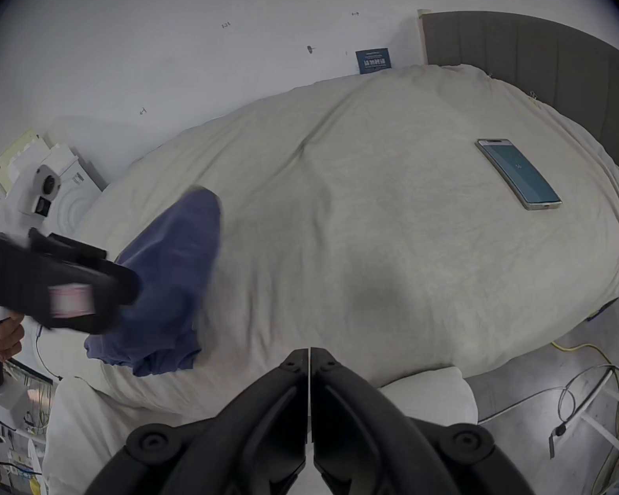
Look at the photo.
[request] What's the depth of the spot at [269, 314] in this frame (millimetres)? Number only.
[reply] 203
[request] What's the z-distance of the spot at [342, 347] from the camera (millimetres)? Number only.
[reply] 172
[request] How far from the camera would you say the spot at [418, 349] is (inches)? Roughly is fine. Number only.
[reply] 6
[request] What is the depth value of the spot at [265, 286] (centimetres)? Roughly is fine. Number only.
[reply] 22
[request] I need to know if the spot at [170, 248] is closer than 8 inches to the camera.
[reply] yes
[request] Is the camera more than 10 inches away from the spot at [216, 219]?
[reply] no
